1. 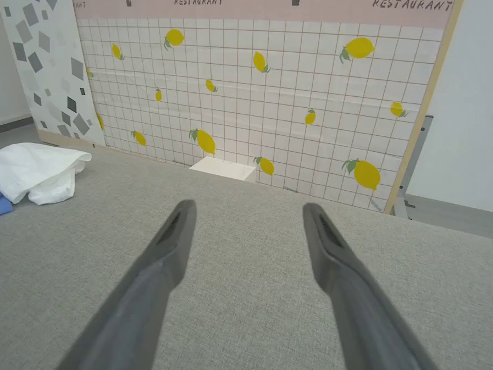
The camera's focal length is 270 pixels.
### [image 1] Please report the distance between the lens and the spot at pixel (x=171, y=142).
approx. 112.4 centimetres

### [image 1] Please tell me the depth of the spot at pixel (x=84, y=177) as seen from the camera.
approx. 45.2 centimetres

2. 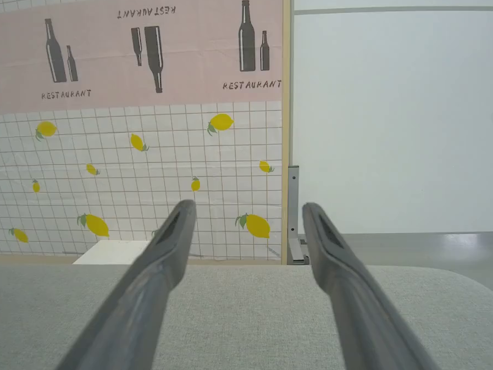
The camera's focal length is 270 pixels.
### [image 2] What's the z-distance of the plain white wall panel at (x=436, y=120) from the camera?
approx. 95.6 centimetres

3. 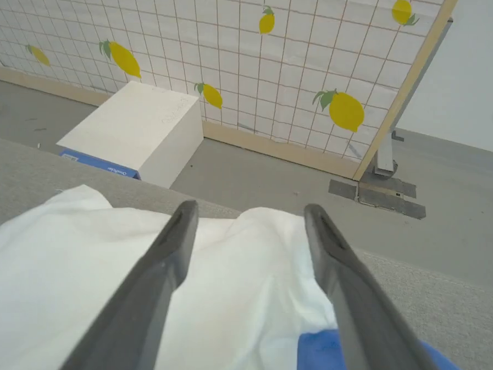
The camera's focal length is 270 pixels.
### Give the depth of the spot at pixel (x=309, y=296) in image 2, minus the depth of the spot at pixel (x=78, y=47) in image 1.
-71.0 centimetres

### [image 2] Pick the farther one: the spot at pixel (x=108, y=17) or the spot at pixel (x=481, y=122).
the spot at pixel (x=481, y=122)

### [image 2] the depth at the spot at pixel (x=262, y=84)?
approx. 79.6 centimetres

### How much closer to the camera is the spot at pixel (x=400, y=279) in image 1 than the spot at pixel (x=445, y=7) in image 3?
14.5 centimetres

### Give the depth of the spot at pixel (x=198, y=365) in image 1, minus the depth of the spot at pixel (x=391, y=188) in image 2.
-83.5 centimetres

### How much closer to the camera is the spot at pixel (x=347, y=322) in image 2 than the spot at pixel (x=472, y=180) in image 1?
83.5 centimetres

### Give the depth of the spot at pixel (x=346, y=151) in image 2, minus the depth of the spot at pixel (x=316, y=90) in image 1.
20.1 centimetres

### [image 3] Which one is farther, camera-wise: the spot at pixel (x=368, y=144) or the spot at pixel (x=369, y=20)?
the spot at pixel (x=368, y=144)

